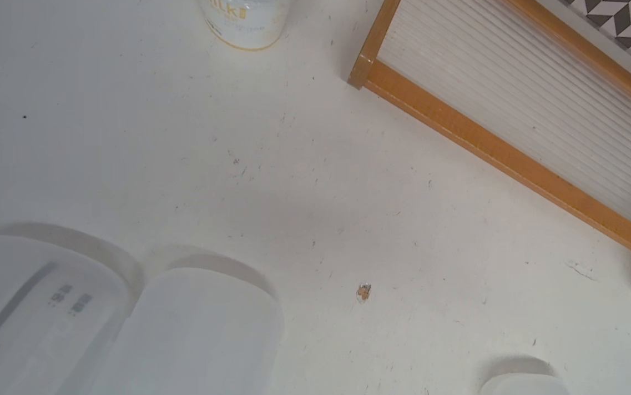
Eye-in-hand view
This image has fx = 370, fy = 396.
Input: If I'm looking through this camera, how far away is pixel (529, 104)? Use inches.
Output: Close to 12.7 in.
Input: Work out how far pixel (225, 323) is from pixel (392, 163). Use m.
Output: Close to 0.158 m.
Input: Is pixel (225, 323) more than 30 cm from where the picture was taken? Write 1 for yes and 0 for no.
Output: 0
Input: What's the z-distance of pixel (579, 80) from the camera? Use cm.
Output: 35.1 cm from the camera.
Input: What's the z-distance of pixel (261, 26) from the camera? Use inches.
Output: Close to 10.1 in.
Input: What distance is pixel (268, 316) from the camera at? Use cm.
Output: Roughly 22.7 cm.
